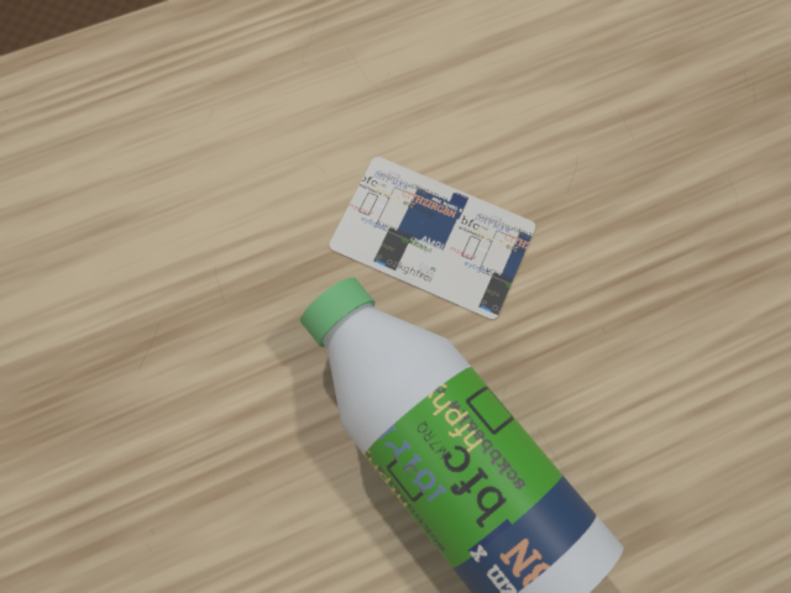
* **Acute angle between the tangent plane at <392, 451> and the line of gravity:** 43°
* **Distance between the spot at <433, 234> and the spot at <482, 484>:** 13.4 cm
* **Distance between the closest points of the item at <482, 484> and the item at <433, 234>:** 2.7 cm
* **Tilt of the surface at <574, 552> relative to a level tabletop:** 14°
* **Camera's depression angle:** 72°
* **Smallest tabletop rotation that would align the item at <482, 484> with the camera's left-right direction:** 51°
